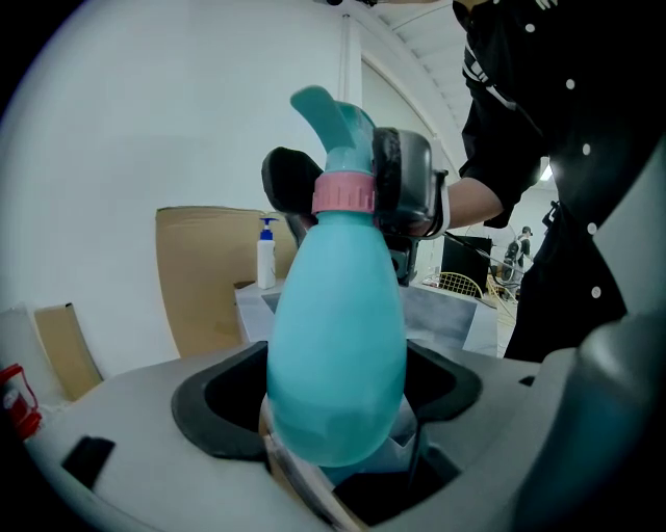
- Please tell me how long the pink collar @ [343, 194] is.
(A) 0.6 inches
(B) 1.0 inches
- (B)
